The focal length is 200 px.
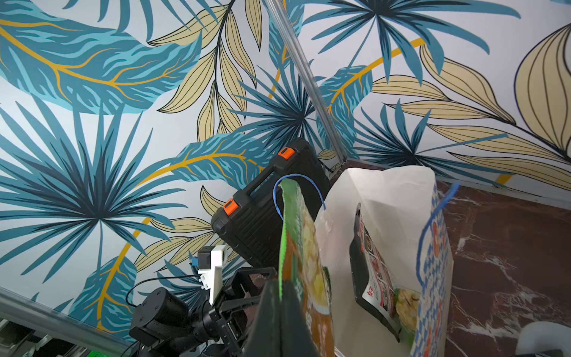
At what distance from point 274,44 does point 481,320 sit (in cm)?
83.3

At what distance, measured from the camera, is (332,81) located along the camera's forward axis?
0.71 m

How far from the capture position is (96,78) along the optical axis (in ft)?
1.54

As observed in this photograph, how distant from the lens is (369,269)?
1.102 ft

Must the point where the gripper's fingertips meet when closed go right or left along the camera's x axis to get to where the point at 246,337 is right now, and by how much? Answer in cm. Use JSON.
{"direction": "left", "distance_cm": 5.4}

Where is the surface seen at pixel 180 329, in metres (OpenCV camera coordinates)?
(-0.169, 0.243, 0.340)

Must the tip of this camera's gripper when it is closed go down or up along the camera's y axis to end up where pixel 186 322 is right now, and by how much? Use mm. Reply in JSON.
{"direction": "down", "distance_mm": 190}

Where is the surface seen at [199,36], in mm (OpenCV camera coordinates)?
(-228, -362, 560)

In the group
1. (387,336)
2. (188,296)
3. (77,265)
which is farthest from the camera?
(188,296)

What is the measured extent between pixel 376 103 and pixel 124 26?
27.65 inches

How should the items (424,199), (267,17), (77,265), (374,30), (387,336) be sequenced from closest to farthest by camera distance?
(424,199), (387,336), (374,30), (77,265), (267,17)

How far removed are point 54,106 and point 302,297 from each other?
25.51 inches

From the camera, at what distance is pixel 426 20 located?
1.367ft

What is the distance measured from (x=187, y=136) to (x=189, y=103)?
0.09 m

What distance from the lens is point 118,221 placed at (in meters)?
0.56

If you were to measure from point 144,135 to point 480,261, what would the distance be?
0.85 meters

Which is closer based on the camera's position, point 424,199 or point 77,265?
point 424,199

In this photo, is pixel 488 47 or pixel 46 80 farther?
pixel 46 80

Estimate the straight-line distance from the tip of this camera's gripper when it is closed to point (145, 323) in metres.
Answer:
0.34

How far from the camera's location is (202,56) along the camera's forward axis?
57.4 cm

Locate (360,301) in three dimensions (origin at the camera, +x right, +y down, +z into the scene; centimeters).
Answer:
(12.6, 18.5, 31.6)

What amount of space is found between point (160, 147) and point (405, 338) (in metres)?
0.72

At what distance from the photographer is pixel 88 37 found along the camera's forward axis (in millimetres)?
450

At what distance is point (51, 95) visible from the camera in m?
0.44

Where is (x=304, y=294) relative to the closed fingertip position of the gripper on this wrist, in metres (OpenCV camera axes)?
(0.013, 0.014, 0.021)

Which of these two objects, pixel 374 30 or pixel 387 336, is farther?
pixel 374 30

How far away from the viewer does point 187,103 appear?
22.81 inches
